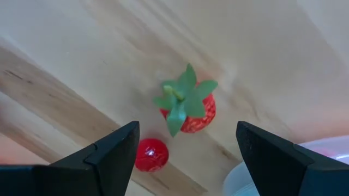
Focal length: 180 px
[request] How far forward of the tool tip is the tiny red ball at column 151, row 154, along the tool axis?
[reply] 0.4 in
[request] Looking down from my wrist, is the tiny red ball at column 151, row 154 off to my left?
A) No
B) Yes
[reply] B
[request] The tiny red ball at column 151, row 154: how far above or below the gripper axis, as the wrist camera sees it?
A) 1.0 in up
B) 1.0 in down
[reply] B
